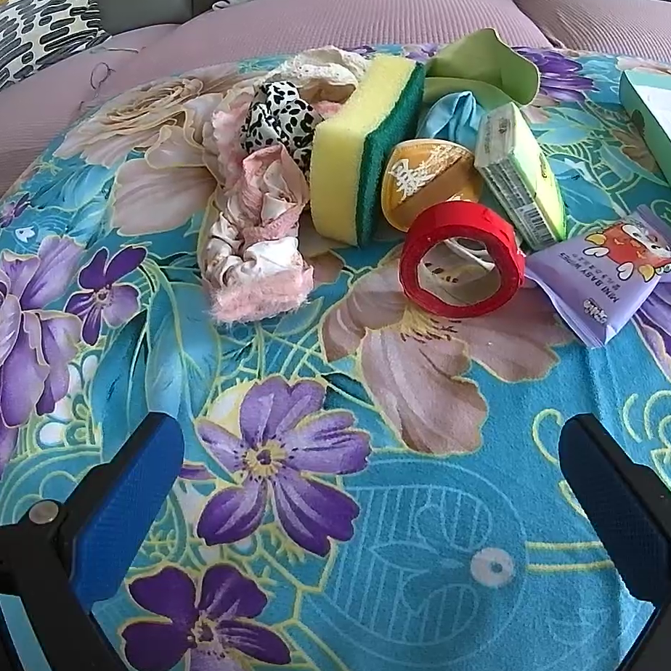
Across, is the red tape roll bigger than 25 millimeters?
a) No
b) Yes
b) Yes
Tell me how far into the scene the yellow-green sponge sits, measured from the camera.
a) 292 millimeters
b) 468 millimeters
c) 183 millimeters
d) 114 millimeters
c) 183 millimeters
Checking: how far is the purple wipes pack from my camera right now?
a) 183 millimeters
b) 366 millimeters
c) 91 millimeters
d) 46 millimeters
a) 183 millimeters
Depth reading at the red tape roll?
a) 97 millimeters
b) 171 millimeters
b) 171 millimeters
